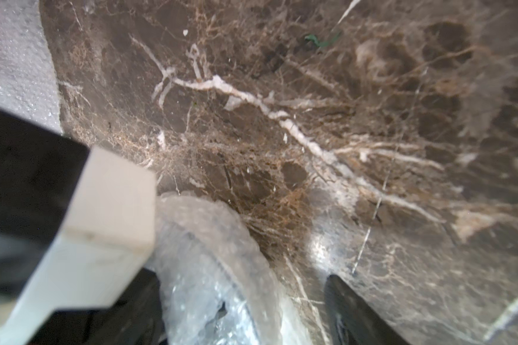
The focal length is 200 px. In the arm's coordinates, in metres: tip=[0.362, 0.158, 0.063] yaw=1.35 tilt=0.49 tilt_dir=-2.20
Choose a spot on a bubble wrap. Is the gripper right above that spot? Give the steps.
Bubble wrap: pixel (21, 64)
Going straight down, the gripper lands at: (278, 232)
Gap right in the image: about -0.330 m
Gap up in the image: about 0.130 m
Image right, in the arm's axes = (cos(yaw), sin(yaw)) = (cos(1.35), sin(1.35)) = (0.219, 0.976)
Image up, in the arm's axes = (-sin(yaw), cos(yaw)) = (-0.976, 0.219)
Move = gap right * image right + gap up * image up = -0.330 * (0.219, 0.976) + 0.130 * (-0.976, 0.219) = (-0.199, -0.294) m
New position = tip + move = (0.362, 0.158) + (-0.199, -0.294) = (0.163, -0.136) m
Distance to move = sqrt((-0.199)^2 + (-0.294)^2) = 0.355 m
Lined up (within 0.02 m)? 0.355 >= 0.02, so no
